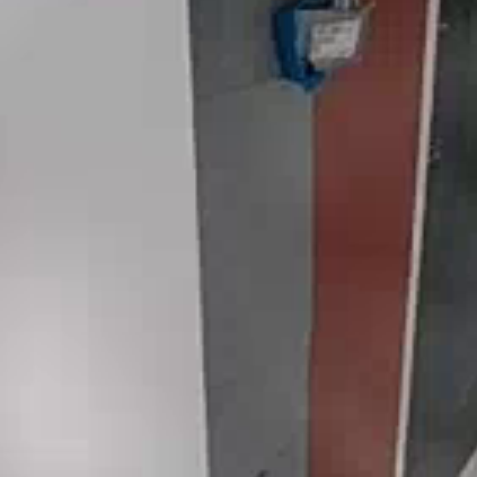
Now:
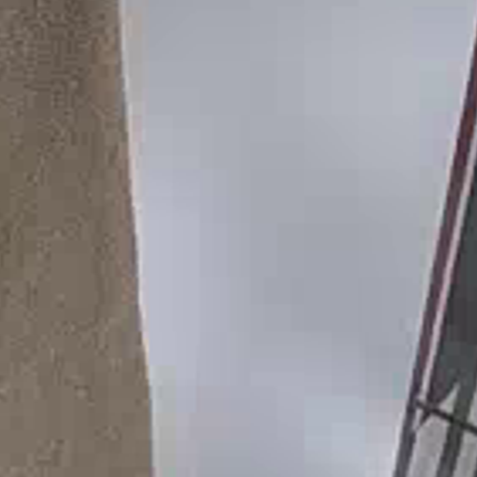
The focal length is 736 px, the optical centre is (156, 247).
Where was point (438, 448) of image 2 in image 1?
out of view
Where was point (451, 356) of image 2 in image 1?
out of view
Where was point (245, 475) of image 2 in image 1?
out of view
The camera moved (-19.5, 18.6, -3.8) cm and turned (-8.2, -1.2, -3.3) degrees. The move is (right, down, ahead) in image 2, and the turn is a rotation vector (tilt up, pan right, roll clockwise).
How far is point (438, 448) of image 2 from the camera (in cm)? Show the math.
Same point in image 1: out of view, so can't triangulate
Estimated depth: about 448.0 cm
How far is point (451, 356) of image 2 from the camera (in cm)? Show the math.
Same point in image 1: out of view, so can't triangulate
Estimated depth: about 402.9 cm
